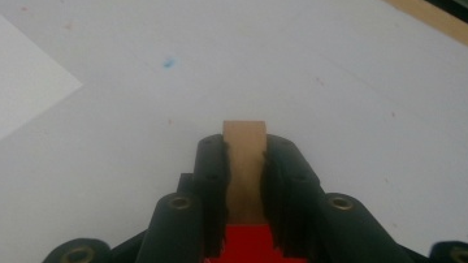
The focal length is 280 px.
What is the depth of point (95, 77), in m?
0.224
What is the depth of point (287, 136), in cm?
22.6
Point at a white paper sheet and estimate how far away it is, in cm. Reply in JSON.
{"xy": [9, 82], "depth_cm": 21.1}
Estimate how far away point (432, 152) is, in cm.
24.2
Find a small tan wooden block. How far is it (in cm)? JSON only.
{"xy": [245, 133], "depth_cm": 11.0}
